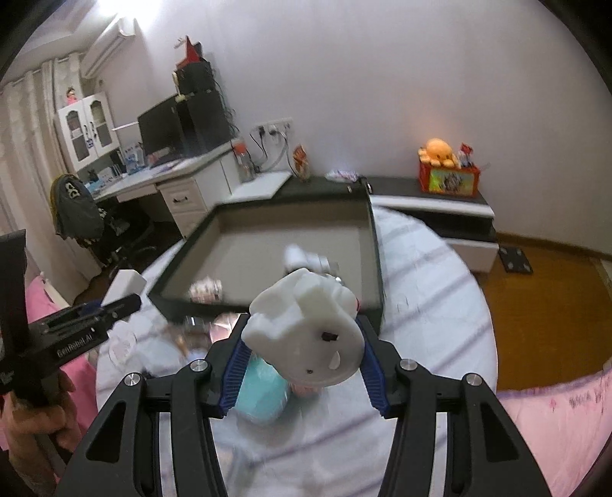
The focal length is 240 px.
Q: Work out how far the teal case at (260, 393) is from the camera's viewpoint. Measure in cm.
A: Approximately 17.2 cm.
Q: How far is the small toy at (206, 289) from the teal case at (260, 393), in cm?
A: Approximately 16.1 cm.
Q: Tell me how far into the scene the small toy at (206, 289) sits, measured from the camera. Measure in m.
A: Approximately 0.285 m.
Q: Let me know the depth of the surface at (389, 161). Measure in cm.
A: Approximately 122.6 cm.
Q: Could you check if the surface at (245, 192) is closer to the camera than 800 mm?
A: No.
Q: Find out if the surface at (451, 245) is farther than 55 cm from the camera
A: Yes.
